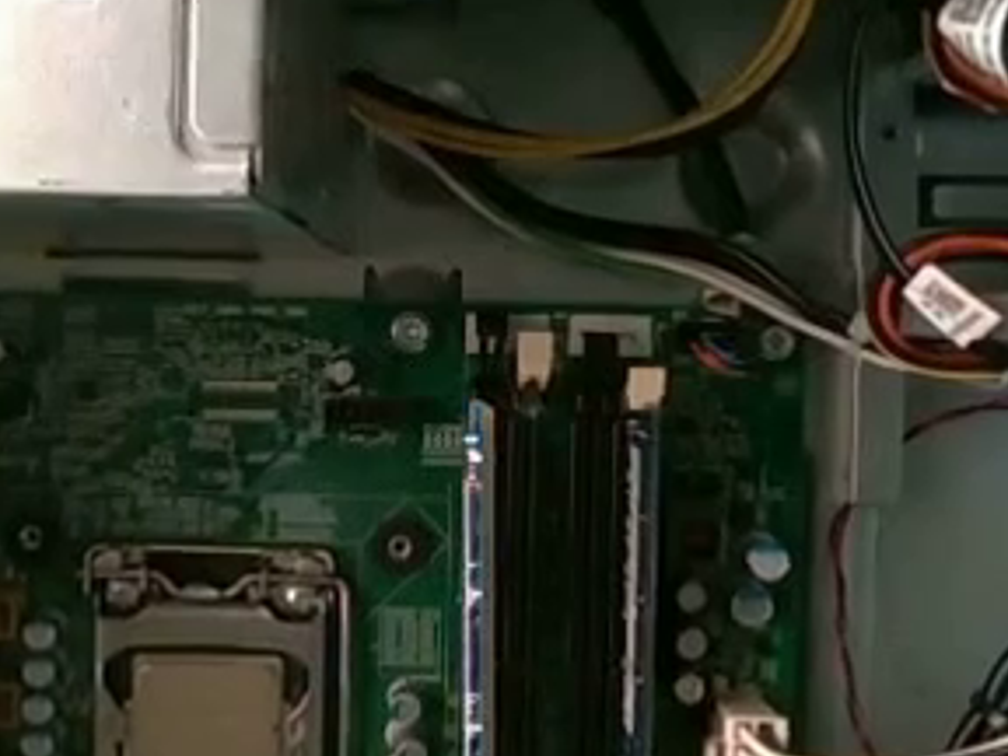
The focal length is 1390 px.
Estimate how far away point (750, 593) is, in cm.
27.1
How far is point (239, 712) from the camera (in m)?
0.274
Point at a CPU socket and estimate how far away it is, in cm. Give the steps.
Pixel: (208, 635)
Edges: (96, 714), (327, 714)
Apparent size = 327 − 96 = 231 px
Physical size ≈ 4.6 cm
Depth = focal length × physical size ÷ apparent size = 1390 × 4.6 ÷ 231 = 27.7 cm
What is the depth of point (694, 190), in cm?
28.5
